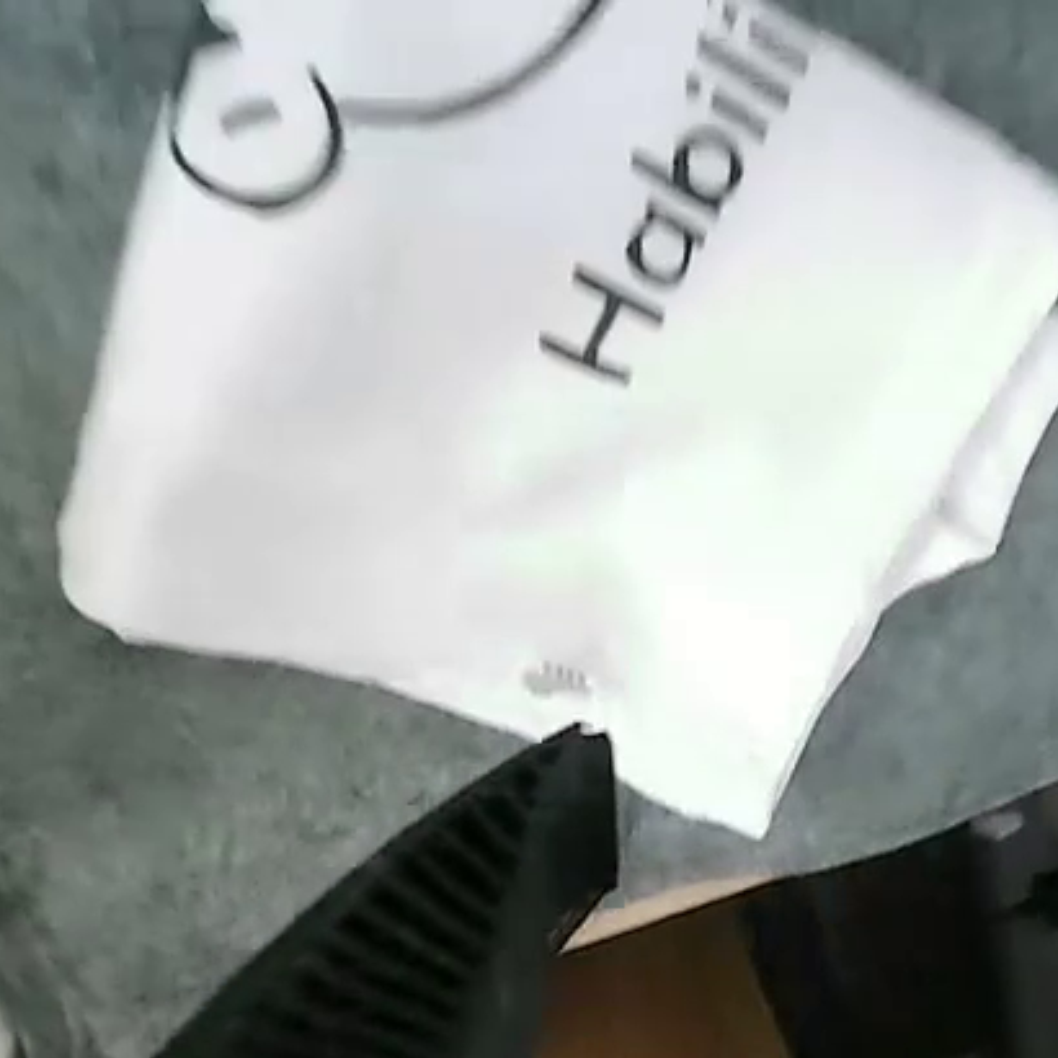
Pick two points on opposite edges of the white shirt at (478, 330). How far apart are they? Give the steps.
Actual size ≈ 17.7 cm
Endpoints: (131, 221), (1012, 498)
Apparent size = √((1012 − 131)² + (498 − 221)²) = 924 px
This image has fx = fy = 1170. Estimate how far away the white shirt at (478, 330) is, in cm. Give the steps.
Depth = focal length × actual size ÷ apparent size = 1170 × 17.7 ÷ 924 = 22.4 cm
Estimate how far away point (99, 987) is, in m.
0.272
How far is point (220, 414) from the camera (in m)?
0.208
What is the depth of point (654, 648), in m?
0.239
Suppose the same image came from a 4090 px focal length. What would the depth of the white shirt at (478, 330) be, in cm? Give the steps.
Depth = focal length × actual size ÷ apparent size = 4090 × 17.7 ÷ 924 = 78.3 cm
